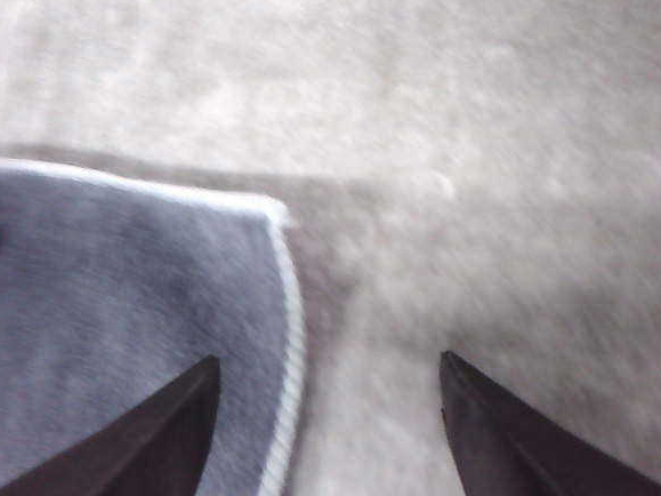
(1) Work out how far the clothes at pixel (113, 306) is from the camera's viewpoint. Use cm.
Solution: About 20.3 centimeters
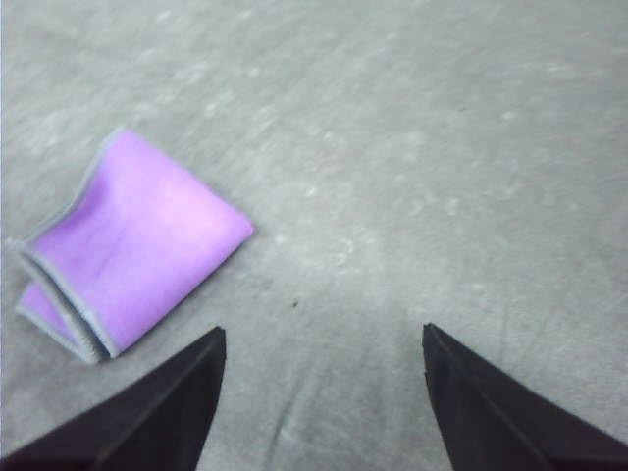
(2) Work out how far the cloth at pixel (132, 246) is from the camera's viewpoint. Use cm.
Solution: About 31.5 centimeters
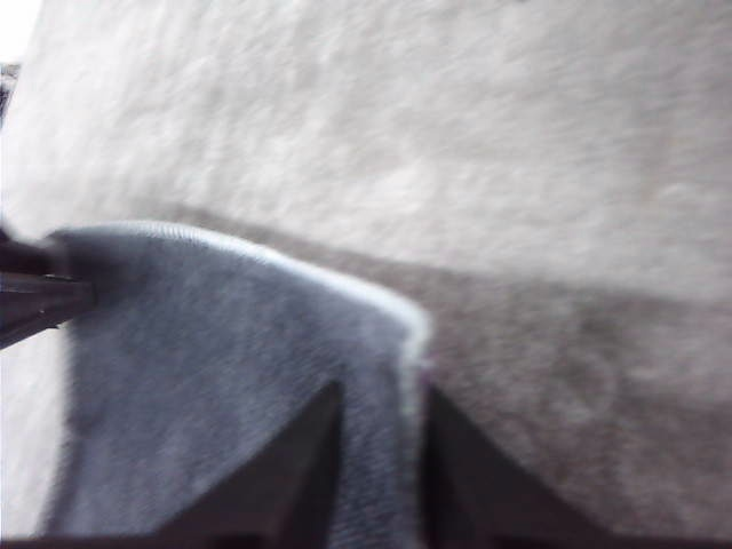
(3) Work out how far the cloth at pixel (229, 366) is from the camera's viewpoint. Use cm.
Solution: About 18.5 centimeters
